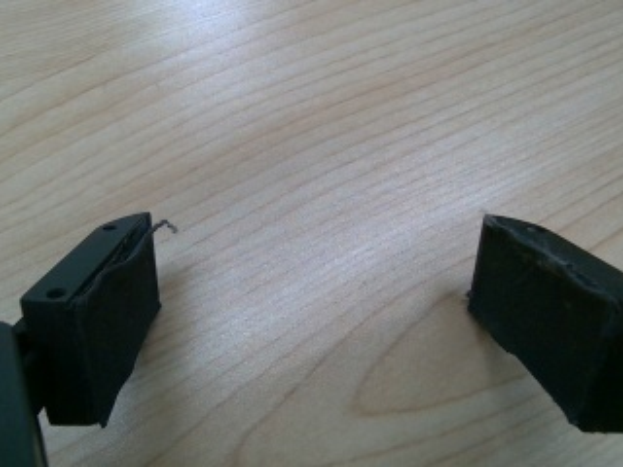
<question>the point at column 513, row 446 vs the point at column 189, row 43, which is further away
Options: the point at column 189, row 43 | the point at column 513, row 446</question>
<answer>the point at column 189, row 43</answer>
<question>Which sits closer to the camera, the point at column 246, row 181 or the point at column 417, row 431, in this frame?
Options: the point at column 417, row 431 | the point at column 246, row 181</question>
<answer>the point at column 417, row 431</answer>
<question>Which has more distance from the camera: the point at column 318, row 240 or the point at column 123, row 65?
Options: the point at column 318, row 240 | the point at column 123, row 65</question>
<answer>the point at column 123, row 65</answer>
<question>Between the point at column 318, row 240 and the point at column 123, row 65, how far is it?
Options: 9 cm | 14 cm</question>
<answer>9 cm</answer>
<question>Need depth of the point at column 164, row 281 from the camera.
Options: 10 cm | 18 cm</question>
<answer>10 cm</answer>
